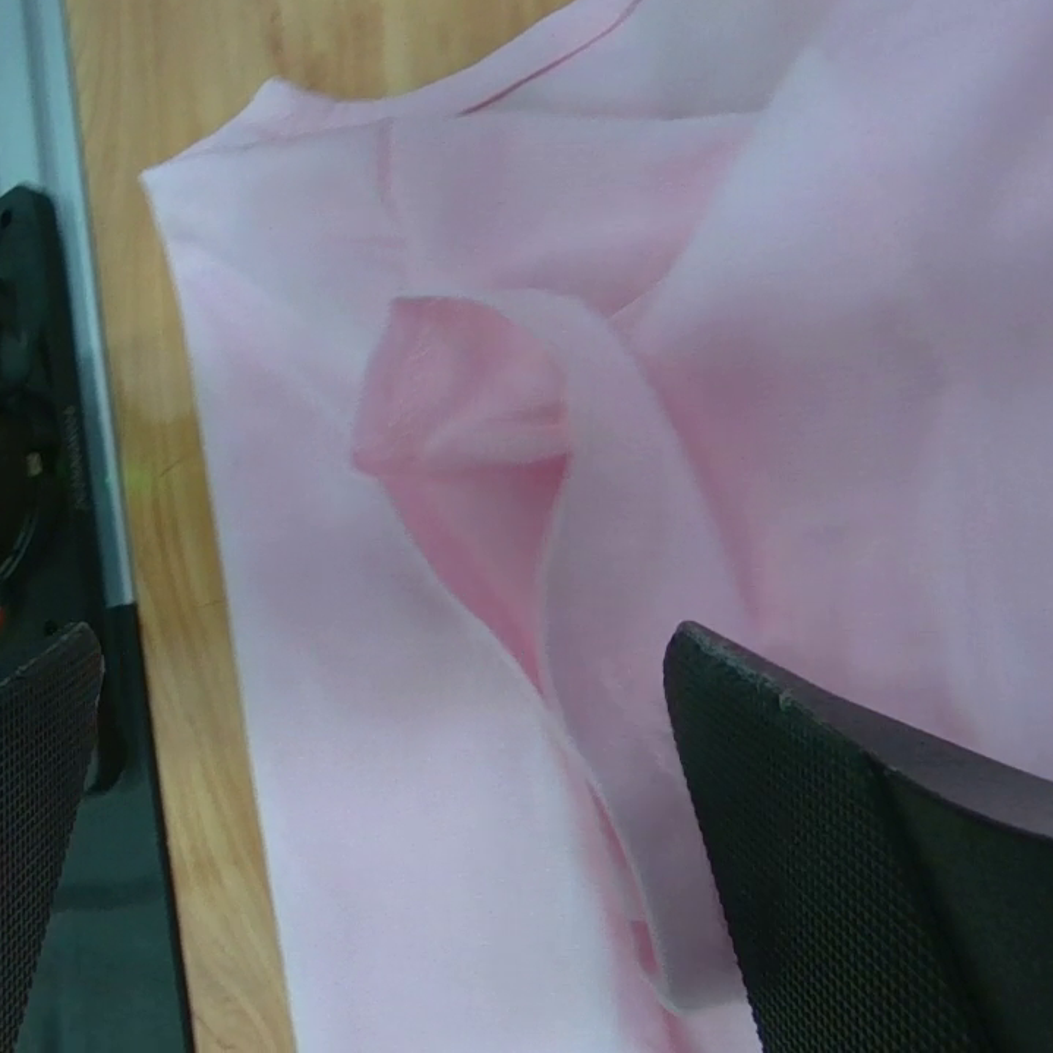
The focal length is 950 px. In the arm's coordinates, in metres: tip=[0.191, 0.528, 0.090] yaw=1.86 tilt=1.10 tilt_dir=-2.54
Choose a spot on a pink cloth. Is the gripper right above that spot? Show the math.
Pink cloth: at (778, 443)
Where the gripper would land: (540, 634)
Gap right in the image: about 0.049 m
Gap up in the image: about 0.036 m
Image right, in the arm's axes = (cos(yaw), sin(yaw)) = (cos(1.86), sin(1.86)) = (-0.285, 0.958)
Image up, in the arm's axes = (-sin(yaw), cos(yaw)) = (-0.958, -0.285)
Move = gap right * image right + gap up * image up = 0.049 * (-0.285, 0.958) + 0.036 * (-0.958, -0.285) = (-0.048, 0.037) m
New position = tip + move = (0.191, 0.528) + (-0.048, 0.037) = (0.143, 0.565) m
Length of the move = sqrt((-0.048)^2 + 0.037^2) = 0.061 m
Lined up (within 0.02 m)? 0.061 >= 0.02, so no
